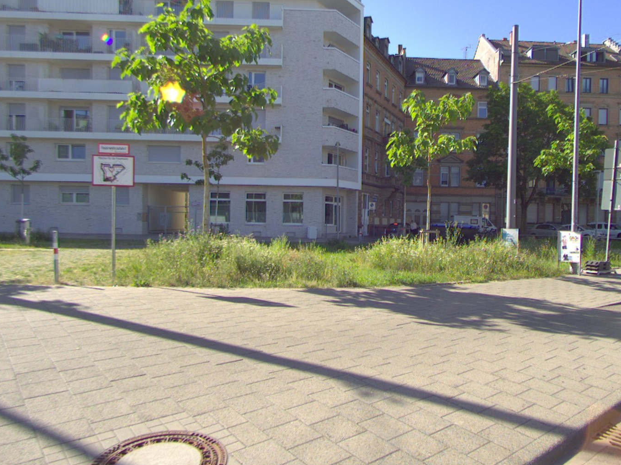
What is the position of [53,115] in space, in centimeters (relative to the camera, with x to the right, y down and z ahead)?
(-1907, -841, 3535)

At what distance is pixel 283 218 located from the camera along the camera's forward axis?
115ft

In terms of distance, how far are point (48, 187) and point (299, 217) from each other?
18849mm

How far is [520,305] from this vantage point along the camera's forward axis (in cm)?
763

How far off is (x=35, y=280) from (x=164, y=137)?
26.6 metres

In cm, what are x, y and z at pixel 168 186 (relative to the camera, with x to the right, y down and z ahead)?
(-1175, -371, 3900)

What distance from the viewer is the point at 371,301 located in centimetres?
764

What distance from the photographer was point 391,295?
8228 millimetres

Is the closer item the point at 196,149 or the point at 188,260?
the point at 188,260

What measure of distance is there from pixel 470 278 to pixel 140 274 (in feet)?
23.4

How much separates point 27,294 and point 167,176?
2801 cm

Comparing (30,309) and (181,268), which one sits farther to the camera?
(181,268)

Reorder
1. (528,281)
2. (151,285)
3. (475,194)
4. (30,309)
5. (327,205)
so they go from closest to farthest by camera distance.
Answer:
(30,309) → (151,285) → (528,281) → (327,205) → (475,194)

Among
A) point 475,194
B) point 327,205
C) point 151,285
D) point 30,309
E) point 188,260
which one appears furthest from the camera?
point 475,194

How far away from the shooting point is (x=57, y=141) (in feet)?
115

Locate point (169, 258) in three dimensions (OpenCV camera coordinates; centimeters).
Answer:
(-337, 59, 1127)

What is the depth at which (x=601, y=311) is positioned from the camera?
7417mm

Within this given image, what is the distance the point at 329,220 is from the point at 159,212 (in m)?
13.7

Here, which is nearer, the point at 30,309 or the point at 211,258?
the point at 30,309

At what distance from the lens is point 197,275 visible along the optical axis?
914 cm

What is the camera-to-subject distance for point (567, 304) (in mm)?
7933

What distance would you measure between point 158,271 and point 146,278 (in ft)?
1.71

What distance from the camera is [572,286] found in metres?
10.0
